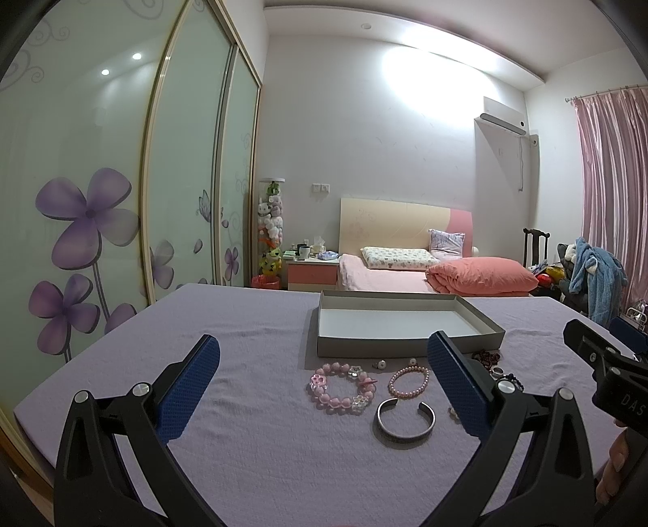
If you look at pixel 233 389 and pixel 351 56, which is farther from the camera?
pixel 351 56

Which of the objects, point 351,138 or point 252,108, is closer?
point 252,108

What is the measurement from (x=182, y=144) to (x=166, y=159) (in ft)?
0.595

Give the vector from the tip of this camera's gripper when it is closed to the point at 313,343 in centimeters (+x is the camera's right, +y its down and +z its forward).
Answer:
(-1.5, 9.0, 24.4)

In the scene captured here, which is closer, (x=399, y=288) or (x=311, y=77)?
(x=399, y=288)

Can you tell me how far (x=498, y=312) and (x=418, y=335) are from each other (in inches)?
11.07

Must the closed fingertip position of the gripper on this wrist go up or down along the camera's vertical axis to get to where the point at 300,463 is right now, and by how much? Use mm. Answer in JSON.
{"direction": "down", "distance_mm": 140}

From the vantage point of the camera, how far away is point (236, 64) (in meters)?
1.372

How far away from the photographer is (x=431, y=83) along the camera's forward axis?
2.078m

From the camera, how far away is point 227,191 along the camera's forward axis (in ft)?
5.528

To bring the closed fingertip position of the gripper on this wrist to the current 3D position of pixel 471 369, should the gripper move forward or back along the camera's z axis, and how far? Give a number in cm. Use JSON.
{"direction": "back", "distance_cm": 5.9}

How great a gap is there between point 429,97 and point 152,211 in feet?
9.115

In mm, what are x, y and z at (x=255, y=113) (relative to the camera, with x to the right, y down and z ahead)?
(-669, -1486, 2102)

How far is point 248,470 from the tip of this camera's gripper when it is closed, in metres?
0.157

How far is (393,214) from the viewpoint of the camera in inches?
92.13

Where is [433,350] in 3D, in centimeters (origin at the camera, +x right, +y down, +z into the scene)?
(4.9, 3.9, 9.8)

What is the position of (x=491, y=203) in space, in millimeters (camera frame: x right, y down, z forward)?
(1950, -694, 2371)

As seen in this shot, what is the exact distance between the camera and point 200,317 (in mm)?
426

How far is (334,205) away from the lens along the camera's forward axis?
237.8 centimetres

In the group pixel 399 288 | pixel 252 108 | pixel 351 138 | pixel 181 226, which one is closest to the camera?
pixel 181 226

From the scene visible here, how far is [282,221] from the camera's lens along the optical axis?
2.400 metres

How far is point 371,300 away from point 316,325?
0.147 meters

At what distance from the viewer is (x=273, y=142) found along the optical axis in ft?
7.329

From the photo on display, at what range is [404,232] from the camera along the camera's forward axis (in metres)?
2.366

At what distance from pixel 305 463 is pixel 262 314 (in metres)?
0.327

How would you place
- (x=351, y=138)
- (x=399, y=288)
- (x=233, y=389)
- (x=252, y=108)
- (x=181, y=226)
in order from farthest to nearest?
(x=351, y=138), (x=252, y=108), (x=399, y=288), (x=181, y=226), (x=233, y=389)

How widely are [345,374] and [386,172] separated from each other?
2.342 m
